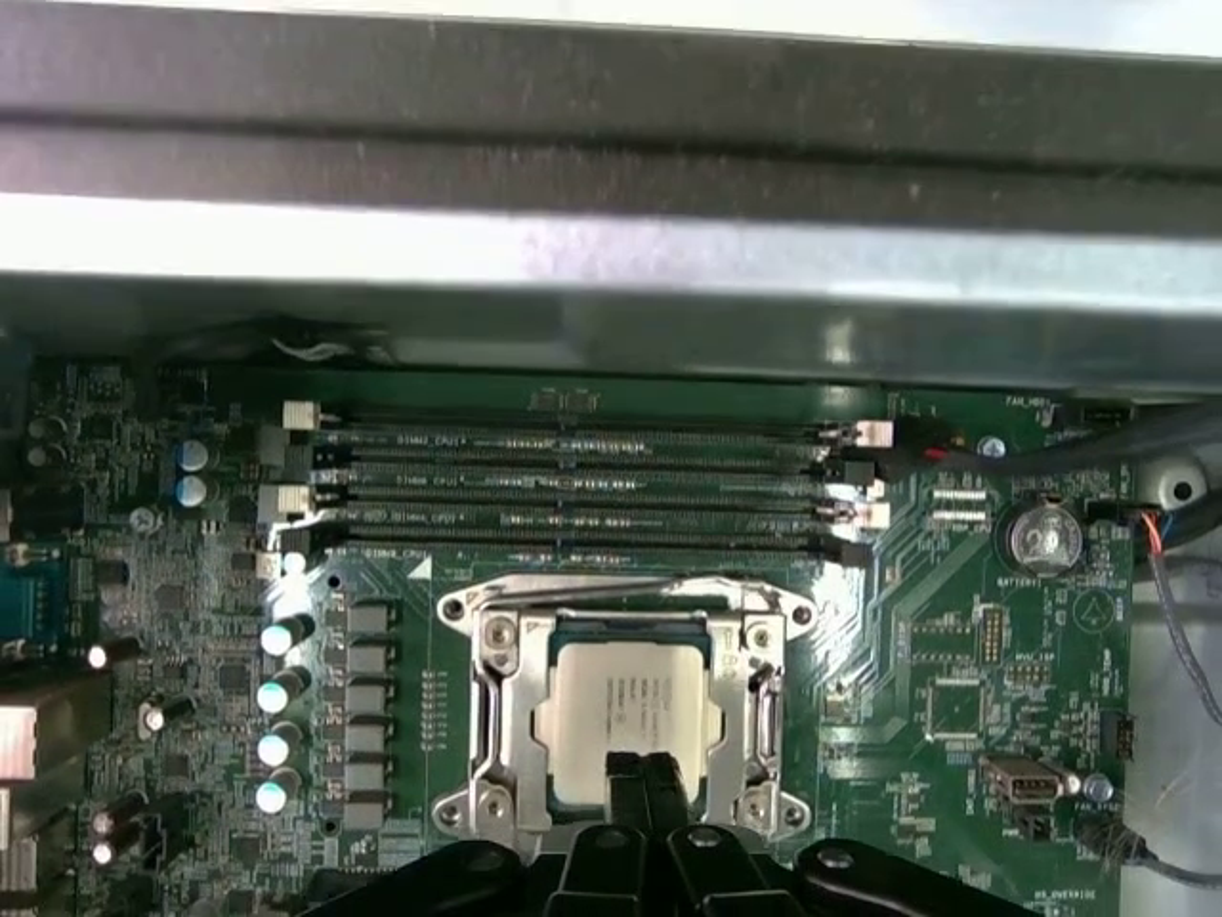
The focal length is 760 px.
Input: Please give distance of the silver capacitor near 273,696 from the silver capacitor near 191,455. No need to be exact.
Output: I'd say 0.06m.
